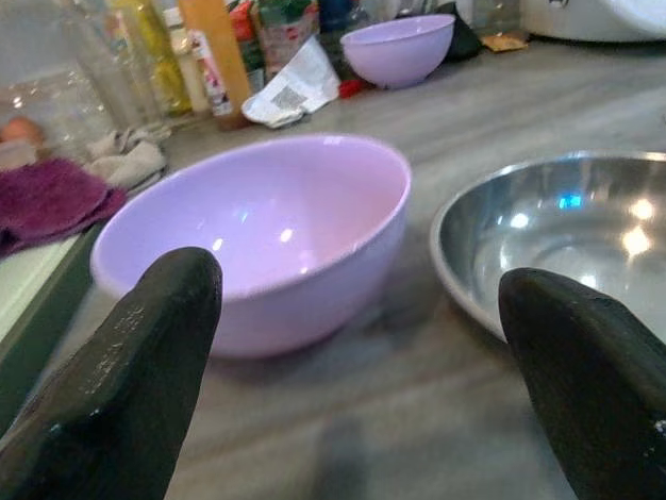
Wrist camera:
Q1. I'm trying to figure out how much farther back the spot at (x=627, y=247) is than the spot at (x=339, y=479). Any idea?
A1. 2.2 inches.

Q2. Please estimate how far the spot at (x=232, y=381) lies from the spot at (x=114, y=173).
A2. 12.5 inches.

Q3. distance from camera to the spot at (x=232, y=381)?
A3. 7.8 inches.

Q4. I need to know: is the spot at (x=485, y=387) nearer the camera than the spot at (x=605, y=315) is?
A4. No.

Q5. The spot at (x=235, y=405) is how far from the camera?
A5. 7.3 inches.

Q6. What's the as-the-crow-flies distance from the spot at (x=605, y=315) to the spot at (x=235, y=405)?
A6. 6.1 inches.

